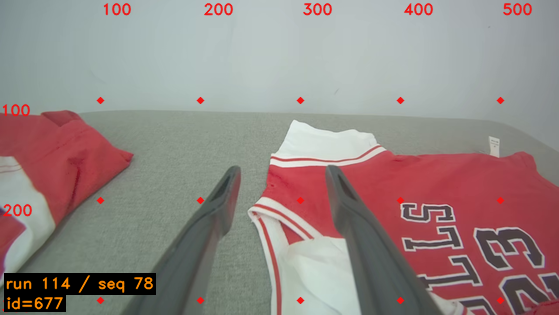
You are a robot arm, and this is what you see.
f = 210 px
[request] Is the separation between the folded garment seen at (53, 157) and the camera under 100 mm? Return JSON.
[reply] {"value": false}
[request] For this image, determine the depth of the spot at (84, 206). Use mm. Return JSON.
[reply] {"value_mm": 201}
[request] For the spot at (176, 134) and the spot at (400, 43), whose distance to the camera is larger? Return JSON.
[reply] {"value": "spot at (400, 43)"}
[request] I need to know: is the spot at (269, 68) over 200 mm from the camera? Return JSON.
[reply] {"value": true}
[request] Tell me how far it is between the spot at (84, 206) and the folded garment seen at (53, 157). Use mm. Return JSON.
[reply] {"value_mm": 60}
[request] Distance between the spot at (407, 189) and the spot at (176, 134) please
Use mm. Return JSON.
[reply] {"value_mm": 326}
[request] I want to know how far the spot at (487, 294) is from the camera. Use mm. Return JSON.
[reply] {"value_mm": 169}
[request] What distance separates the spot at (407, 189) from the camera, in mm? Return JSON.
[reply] {"value_mm": 250}
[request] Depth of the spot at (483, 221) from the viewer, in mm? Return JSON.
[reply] {"value_mm": 225}
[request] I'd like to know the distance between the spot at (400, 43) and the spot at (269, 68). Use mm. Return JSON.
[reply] {"value_mm": 338}
